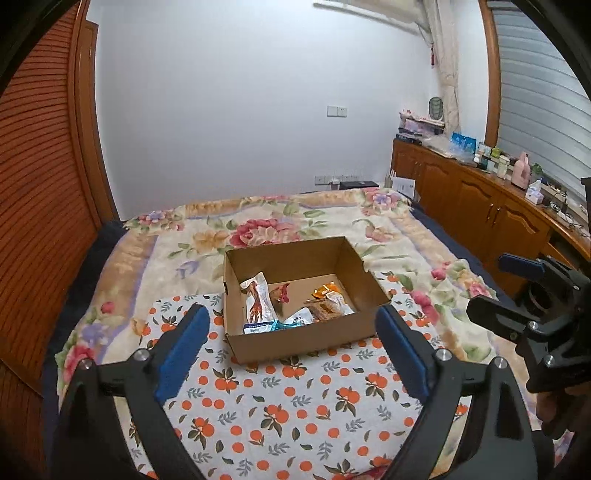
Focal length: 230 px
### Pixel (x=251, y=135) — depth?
1589 mm

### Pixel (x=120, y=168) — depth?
1400 mm

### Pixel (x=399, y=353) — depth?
85 mm

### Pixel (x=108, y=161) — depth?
1326 mm

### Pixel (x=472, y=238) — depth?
1150 mm

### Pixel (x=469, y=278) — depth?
625 mm

